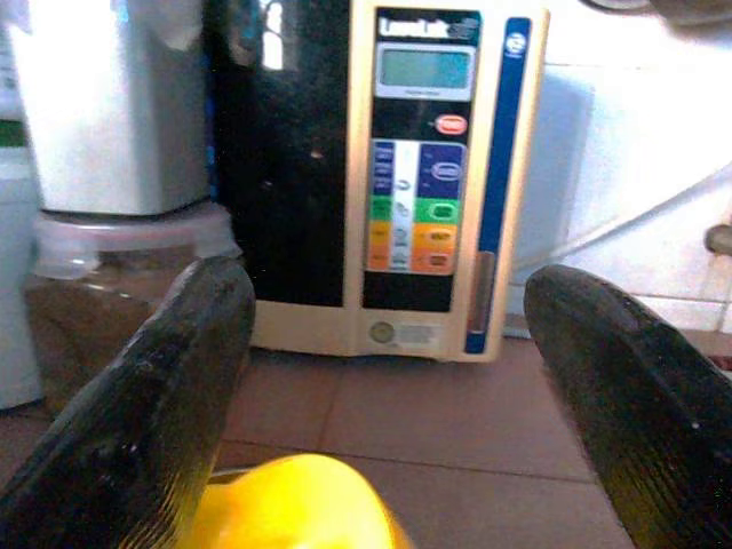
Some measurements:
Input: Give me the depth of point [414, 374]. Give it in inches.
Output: Roughly 16.1 inches.
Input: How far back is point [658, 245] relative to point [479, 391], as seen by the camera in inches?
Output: Roughly 4.7 inches.
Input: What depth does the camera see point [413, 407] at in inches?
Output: Roughly 14.3 inches.
